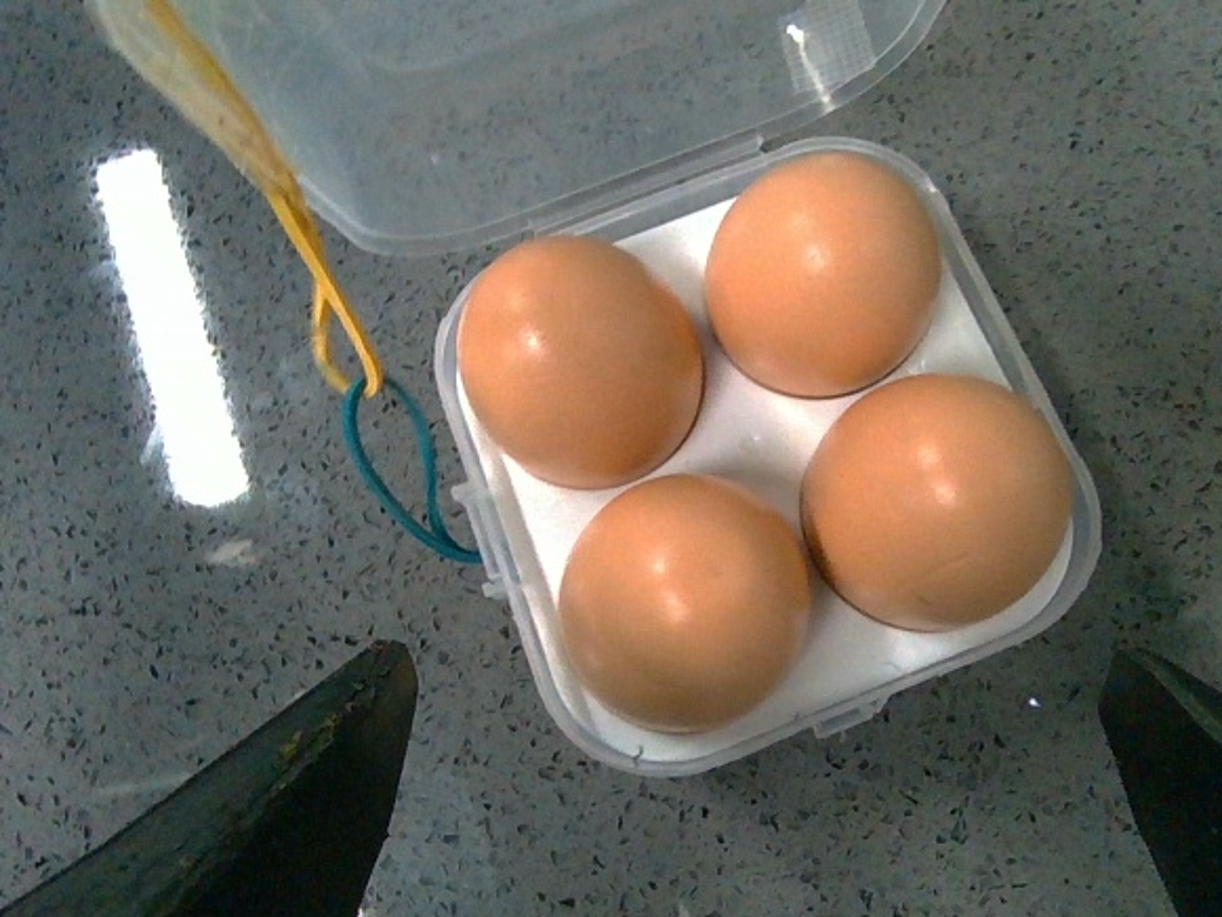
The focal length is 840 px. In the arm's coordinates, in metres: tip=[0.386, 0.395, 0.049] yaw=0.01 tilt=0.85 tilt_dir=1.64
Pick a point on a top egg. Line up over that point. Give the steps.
Top egg: at (825, 251)
Spot straight below the gripper: (737, 683)
Offset right in the picture ≈ 0.015 m
Offset up in the picture ≈ 0.065 m
Picture right, in the arm's axes = (cos(yaw), sin(yaw)) = (cos(0.01), sin(0.01)) = (1.000, 0.010)
Picture up, in the arm's axes = (-sin(yaw), cos(yaw)) = (-0.010, 1.000)
Move = offset right × picture right + offset up × picture up = 0.015 × (1.000, 0.010) + 0.065 × (-0.010, 1.000) = (0.014, 0.065) m
New position = tip + move = (0.386, 0.395) + (0.014, 0.065) = (0.400, 0.460) m
Length of the move = √(0.014² + 0.065²) = 0.066 m
Lined up already (within 0.02 m)? 0.066 ≥ 0.02, so no
